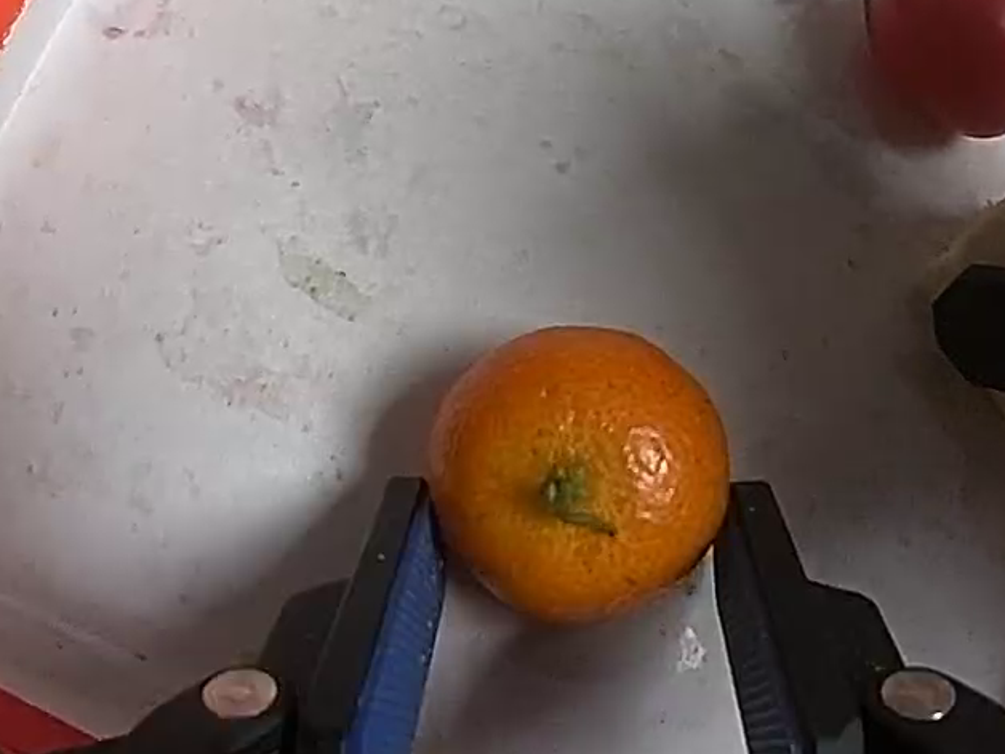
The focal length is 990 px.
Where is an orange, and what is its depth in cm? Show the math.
Position in the image: (575, 452)
Edges: (443, 537), (711, 403)
Span in pixels = √((711 − 443)² + (537 − 403)²) = 300 px
Real span ≈ 3.4 cm
Depth = focal length × real span ÷ span in pixels = 990 × 3.4 ÷ 300 = 11.2 cm
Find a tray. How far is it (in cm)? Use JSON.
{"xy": [407, 4], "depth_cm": 15.3}
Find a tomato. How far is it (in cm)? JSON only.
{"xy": [957, 32], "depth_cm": 14.7}
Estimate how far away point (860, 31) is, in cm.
17.1
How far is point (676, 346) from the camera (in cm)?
14.3
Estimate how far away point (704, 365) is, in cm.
14.3
